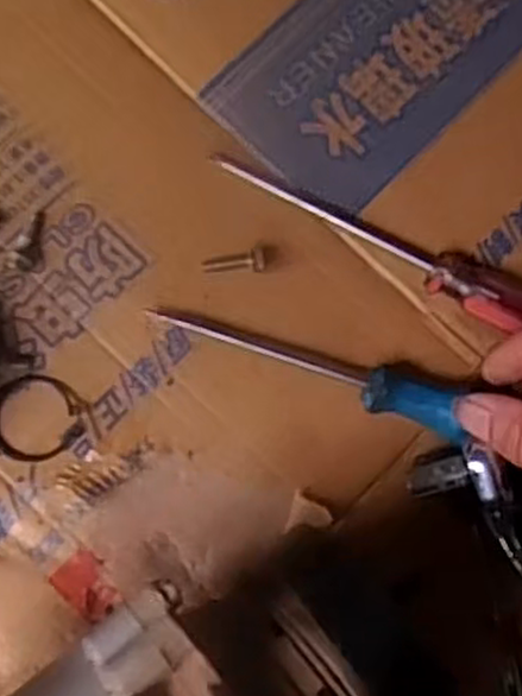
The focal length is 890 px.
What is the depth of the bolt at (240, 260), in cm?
40.2
